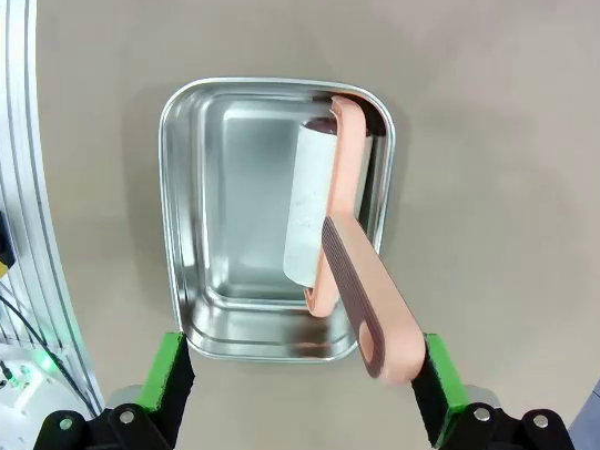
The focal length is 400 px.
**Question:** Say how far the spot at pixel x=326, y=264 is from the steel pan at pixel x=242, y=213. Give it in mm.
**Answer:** They're about 82mm apart.

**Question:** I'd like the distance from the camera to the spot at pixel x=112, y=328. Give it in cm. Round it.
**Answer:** Looks like 33cm.

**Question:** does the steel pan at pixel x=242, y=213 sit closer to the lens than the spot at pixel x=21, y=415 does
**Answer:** Yes.

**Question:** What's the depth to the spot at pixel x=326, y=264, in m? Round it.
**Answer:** Depth: 0.23m.

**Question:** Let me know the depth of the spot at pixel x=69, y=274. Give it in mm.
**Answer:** The camera is 302mm from the spot at pixel x=69, y=274.

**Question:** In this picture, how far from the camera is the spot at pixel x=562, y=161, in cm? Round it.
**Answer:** Somewhere near 27cm.

